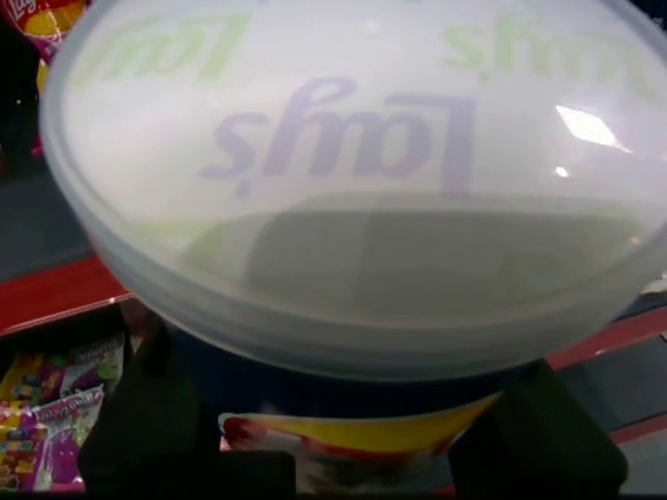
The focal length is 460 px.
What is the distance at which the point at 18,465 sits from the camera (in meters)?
0.612

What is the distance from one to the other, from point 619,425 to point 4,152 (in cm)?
121.7

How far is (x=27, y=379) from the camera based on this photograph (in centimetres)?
69.9

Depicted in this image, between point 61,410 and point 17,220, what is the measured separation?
410 mm

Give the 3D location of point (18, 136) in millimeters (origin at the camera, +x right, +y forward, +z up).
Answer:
(-335, 450, 121)

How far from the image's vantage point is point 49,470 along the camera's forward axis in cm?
59.2

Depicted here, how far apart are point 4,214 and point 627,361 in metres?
1.255

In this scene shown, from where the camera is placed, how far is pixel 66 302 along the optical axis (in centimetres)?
32.0

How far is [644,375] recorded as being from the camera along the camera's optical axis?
1093 millimetres

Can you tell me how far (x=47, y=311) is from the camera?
0.319 m

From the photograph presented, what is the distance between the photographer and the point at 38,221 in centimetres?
35.6

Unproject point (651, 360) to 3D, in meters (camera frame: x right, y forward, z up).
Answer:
(0.732, 1.116, -0.257)

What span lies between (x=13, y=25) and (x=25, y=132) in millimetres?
111

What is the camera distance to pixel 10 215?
14.48 inches

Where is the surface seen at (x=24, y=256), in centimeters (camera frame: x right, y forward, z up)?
(-23.9, 32.5, -0.5)

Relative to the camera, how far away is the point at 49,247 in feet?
1.081
